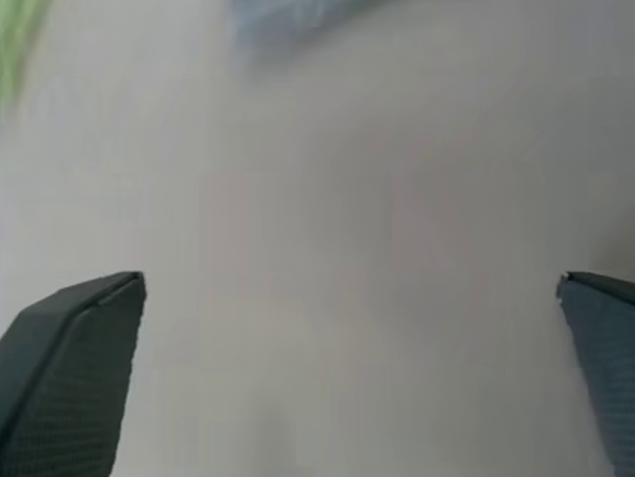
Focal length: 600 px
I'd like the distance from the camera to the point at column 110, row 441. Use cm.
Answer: 8.2 centimetres
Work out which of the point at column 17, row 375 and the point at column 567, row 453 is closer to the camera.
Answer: the point at column 17, row 375
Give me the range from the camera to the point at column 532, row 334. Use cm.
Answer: 9.9 centimetres
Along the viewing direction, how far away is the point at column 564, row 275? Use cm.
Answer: 9.6 centimetres
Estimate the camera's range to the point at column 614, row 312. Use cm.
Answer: 8.4 centimetres
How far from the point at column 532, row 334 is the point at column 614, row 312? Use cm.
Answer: 1.7 centimetres
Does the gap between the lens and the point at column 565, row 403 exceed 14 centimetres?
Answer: no
